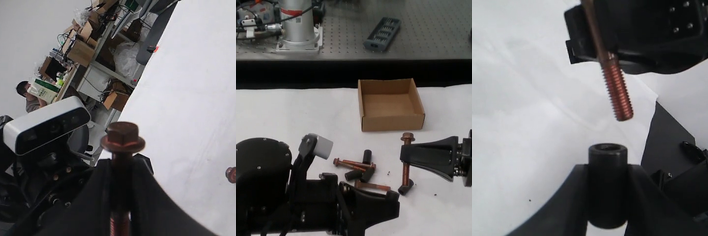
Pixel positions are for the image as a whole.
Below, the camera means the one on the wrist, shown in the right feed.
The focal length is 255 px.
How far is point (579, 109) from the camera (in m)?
0.428
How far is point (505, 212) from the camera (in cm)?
24.2
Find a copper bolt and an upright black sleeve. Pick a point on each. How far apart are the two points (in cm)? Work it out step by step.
Copper bolt: pixel (613, 85), depth: about 13.7 cm
Upright black sleeve: pixel (607, 174), depth: about 10.4 cm
Offset in the image plane: about 4.0 cm
Depth offset = 13.7 - 10.4 = 3.3 cm
Straight-line distance = sqrt(offset in the image plane^2 + depth offset^2) = sqrt(4.0^2 + 3.3^2) = 5.2 cm
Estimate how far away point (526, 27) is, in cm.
48.0
